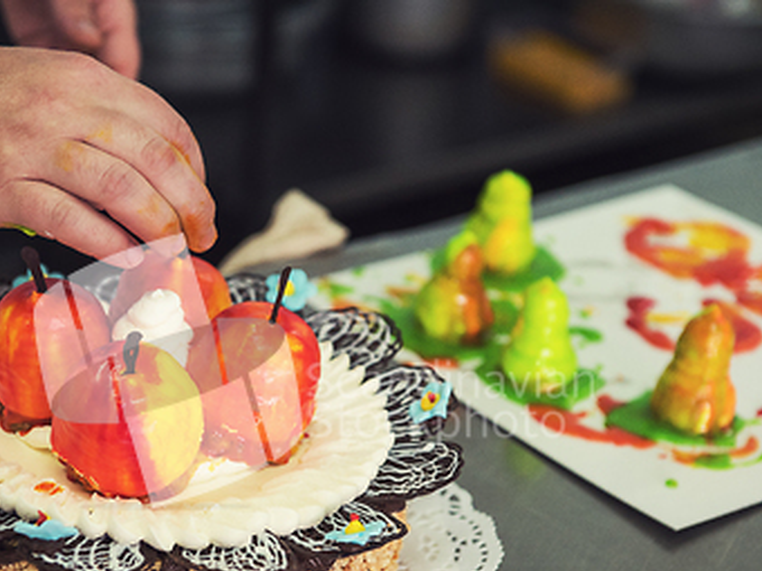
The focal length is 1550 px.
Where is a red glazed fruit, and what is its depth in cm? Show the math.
Pixel: (128, 424)
Opposite edges: (128, 495), (133, 334)
Size in the image = √((133 − 128)² + (495 − 334)²) = 161 px
True size ≈ 6.3 cm
Depth = focal length × true size / size in the image = 1550 × 6.3 / 161 = 60.7 cm
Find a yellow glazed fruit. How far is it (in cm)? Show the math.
Pixel: (700, 377)
Opposite edges: (689, 433), (713, 303)
Size in the image = √((713 − 689)² + (433 − 303)²) = 132 px
True size ≈ 6.8 cm
Depth = focal length × true size / size in the image = 1550 × 6.8 / 132 = 79.8 cm
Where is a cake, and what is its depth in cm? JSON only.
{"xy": [140, 554], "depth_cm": 58.8}
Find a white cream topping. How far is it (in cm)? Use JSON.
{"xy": [173, 520], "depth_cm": 59.9}
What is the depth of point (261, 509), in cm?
60.7
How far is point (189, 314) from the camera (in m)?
0.661
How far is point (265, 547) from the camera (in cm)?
60.1
